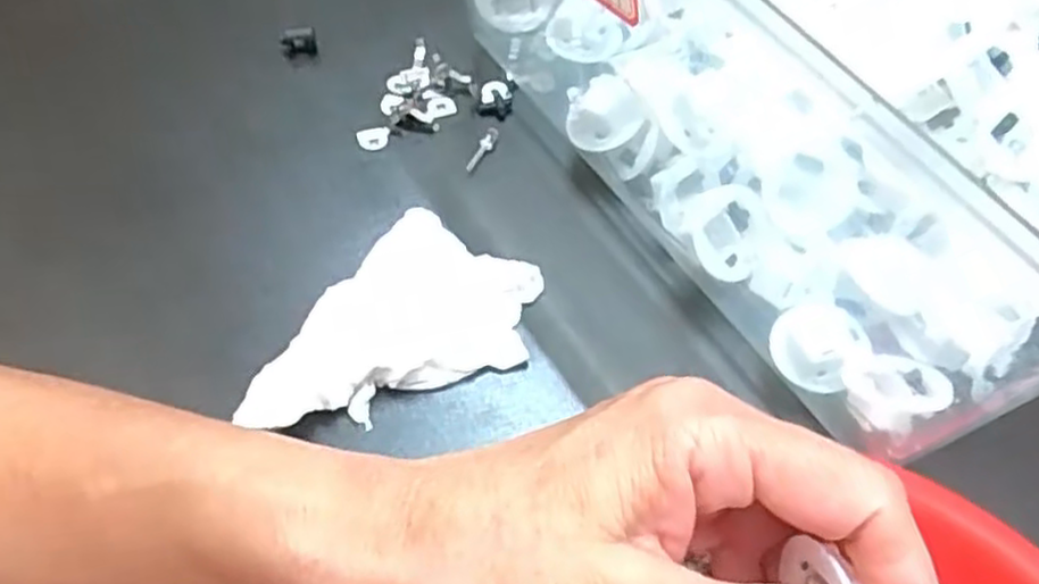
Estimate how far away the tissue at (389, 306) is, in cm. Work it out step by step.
Edge pixels: (238, 426), (445, 226)
Actual size ≈ 9.9 cm
Size in the image = √((445 - 238)² + (426 - 226)²) = 288 px
Focal length ≈ 840 px
Depth = focal length × actual size / size in the image = 840 × 9.9 / 288 = 28.9 cm
